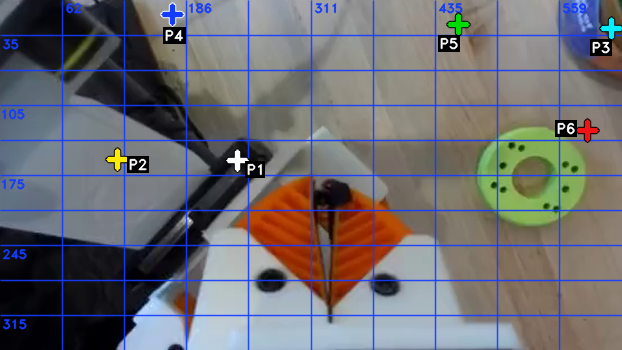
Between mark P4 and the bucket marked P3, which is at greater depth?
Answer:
mark P4
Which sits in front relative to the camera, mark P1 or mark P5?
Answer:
mark P1
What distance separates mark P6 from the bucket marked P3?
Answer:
11.2cm
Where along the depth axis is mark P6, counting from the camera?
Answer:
36.6cm
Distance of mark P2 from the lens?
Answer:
16.9cm
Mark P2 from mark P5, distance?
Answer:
32.4cm
